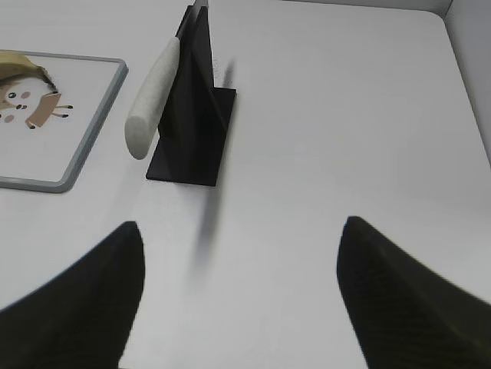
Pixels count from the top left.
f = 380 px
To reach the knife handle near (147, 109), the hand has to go left.
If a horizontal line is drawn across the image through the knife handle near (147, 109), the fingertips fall below it.
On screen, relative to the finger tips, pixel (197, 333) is lower.
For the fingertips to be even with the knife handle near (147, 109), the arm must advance 6.6 in.
